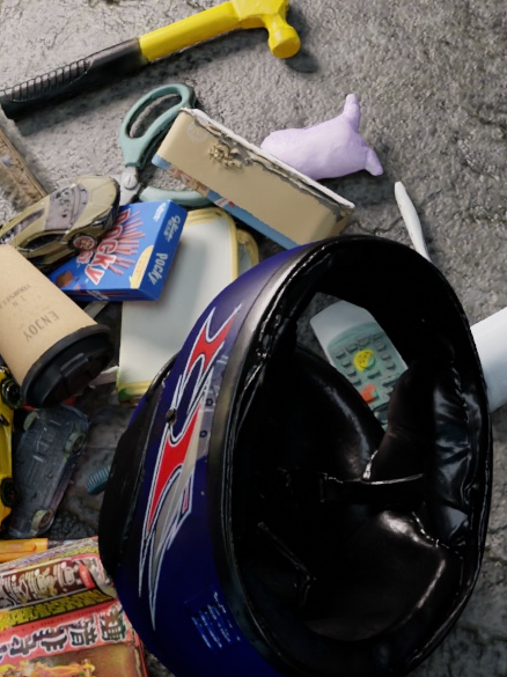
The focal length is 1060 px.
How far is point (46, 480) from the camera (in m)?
0.895
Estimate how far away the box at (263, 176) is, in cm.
91.3
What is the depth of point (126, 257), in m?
0.925
